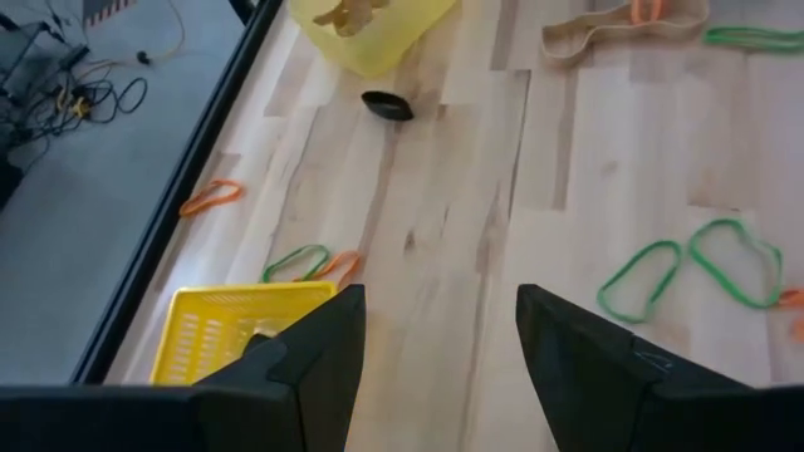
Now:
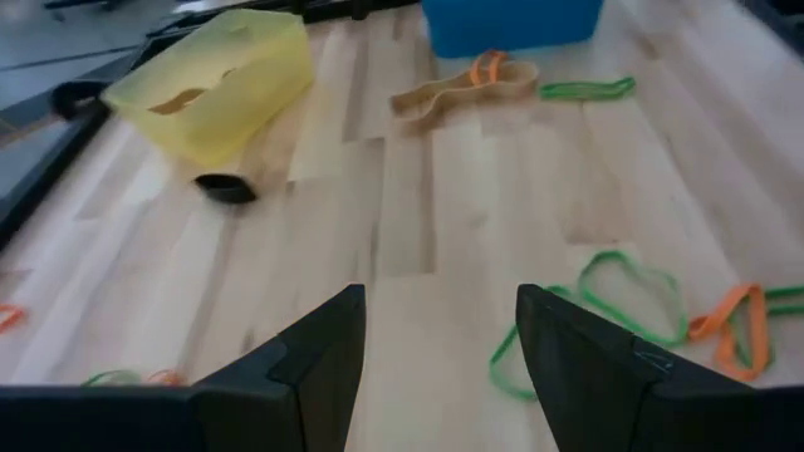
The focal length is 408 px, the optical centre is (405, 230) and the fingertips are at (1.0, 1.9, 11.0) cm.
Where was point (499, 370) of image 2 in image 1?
[607, 297]
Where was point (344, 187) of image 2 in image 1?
[490, 118]
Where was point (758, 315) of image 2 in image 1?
out of view
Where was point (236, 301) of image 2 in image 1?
[400, 206]
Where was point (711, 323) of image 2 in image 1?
[800, 298]
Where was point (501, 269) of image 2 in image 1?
[623, 218]
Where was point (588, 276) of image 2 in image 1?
[700, 238]
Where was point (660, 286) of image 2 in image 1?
[765, 257]
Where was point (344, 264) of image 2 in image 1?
[488, 190]
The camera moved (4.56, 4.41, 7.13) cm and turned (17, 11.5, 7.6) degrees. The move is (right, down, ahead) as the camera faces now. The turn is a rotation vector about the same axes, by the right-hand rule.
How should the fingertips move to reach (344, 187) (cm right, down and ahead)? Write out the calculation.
Match in image 1: (490, 118)
Lens distortion: small
Corrected for the turn = (490, 118) rotated by (-17, -11.5, -7.6) degrees = (398, 238)
Shift in x = 398 - 344 = 54 px
Pixels from centre = 398 - 405 = -7 px
Depth = (focal length * move right - pixels from centre * move ahead) / shift = (408 * 4.56 - (-7) * 7.13) / 54 = (1860.48 - (-49.91)) / 54 = 1910.39 / 54 = 35.4 cm
Right of the camera = (x - centre x) * depth / focal length = (344 - 405) * 35.4 / 408 = -5.3 cm
Down from the camera = (y - centre y) * depth / focal length = (187 - 230) * 35.4 / 408 = -3.7 cm
Offset = (right, down, depth) - fingertips = (-5.3, -3.7, 35.4) - (1.0, 1.9, 11.0) = (-6.3, -5.6, 24.4) cm
Would closing now pinch that exact spot? no
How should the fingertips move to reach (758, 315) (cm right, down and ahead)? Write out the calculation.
Match in image 1: out of view, so can't triangulate
Depth ~ 21.5 cm
Right of the camera ~ 18.8 cm
Down from the camera ~ 4.6 cm
Offset = (right, down, depth) - fingertips = (18.8, 4.6, 21.5) - (1.0, 1.9, 11.0) = (17.8, 2.7, 10.5) cm
Would closing now pinch that exact spot? no
